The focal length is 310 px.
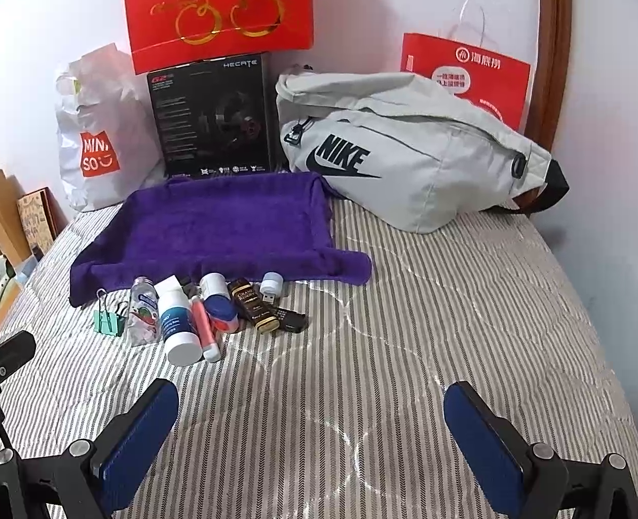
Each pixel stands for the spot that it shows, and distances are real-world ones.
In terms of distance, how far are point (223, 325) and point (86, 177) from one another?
0.443 m

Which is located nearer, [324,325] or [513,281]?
[324,325]

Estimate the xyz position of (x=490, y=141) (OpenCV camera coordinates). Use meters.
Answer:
(0.210, -0.151, 0.323)

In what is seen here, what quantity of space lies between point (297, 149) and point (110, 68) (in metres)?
0.379

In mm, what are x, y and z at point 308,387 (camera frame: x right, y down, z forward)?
(-9, 112, 257)

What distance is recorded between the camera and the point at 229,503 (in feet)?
0.577

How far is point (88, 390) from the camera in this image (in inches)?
9.35

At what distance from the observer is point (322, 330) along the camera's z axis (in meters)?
0.307

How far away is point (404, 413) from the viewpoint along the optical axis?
236 millimetres

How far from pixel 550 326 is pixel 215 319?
0.389 m

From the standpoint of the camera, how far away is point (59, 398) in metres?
0.227

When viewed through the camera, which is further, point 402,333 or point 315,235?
point 315,235

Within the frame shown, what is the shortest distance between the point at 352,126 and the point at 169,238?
0.316 m

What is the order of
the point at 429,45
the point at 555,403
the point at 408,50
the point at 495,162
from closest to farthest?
the point at 555,403 → the point at 495,162 → the point at 429,45 → the point at 408,50

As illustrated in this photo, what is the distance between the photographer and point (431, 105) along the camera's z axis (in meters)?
0.349

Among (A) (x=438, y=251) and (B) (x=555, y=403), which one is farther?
(A) (x=438, y=251)

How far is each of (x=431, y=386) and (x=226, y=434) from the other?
0.187 metres

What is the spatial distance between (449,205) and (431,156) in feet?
0.247

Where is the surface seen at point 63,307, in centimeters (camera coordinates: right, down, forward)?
(-36.4, 5.7, 32.9)

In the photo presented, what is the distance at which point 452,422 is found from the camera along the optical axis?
0.095m

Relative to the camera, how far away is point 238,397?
24.8 centimetres

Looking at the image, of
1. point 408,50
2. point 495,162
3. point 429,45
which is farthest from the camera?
point 408,50

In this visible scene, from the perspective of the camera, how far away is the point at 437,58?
40.7cm
